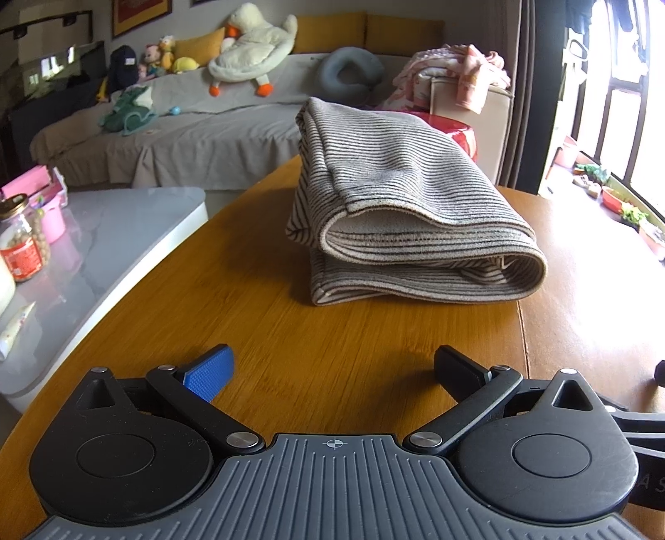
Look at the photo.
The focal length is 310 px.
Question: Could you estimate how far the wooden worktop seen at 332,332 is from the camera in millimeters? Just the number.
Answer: 171

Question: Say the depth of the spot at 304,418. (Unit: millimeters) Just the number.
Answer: 130

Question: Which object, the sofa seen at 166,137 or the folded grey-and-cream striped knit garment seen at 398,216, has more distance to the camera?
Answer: sofa

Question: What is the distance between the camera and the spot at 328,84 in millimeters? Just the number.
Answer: 1200

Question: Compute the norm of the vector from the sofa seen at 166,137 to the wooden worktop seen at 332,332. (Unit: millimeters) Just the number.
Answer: 1264

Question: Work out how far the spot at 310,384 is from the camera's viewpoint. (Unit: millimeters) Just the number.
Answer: 144

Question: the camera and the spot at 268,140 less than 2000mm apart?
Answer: yes

